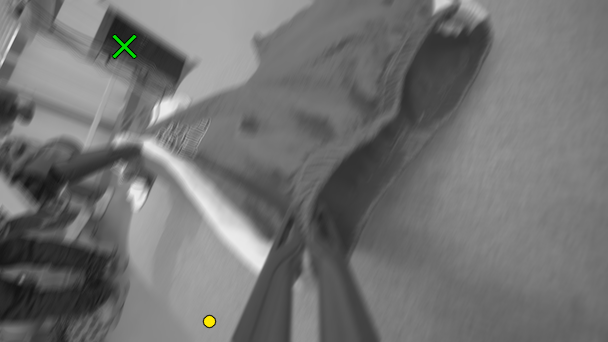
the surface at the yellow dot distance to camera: 24 cm
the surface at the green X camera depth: 138 cm
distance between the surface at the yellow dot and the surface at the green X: 175 cm
